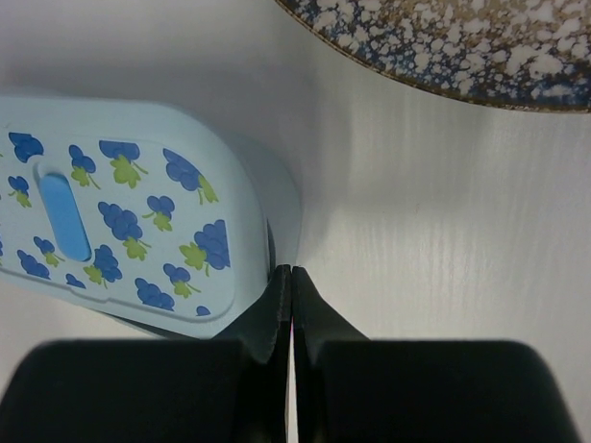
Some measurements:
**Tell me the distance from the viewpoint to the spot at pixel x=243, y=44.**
approx. 155 mm

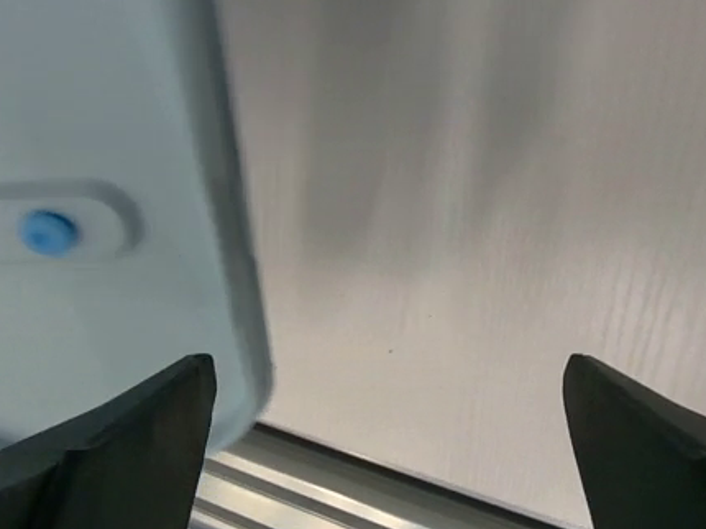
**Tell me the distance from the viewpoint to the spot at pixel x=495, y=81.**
approx. 213 mm

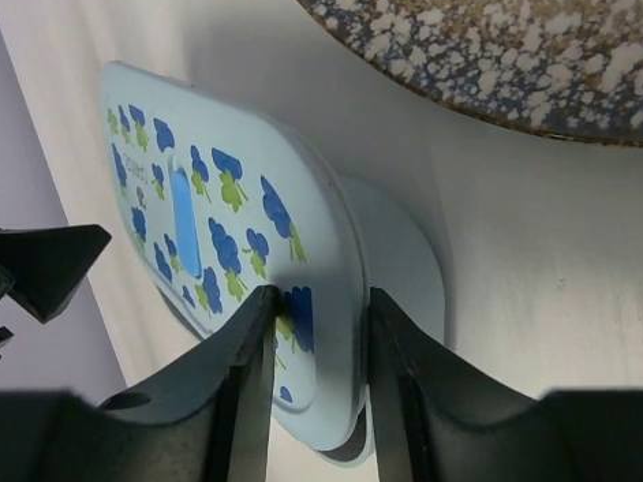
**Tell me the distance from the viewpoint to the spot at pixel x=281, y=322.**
approx. 150 mm

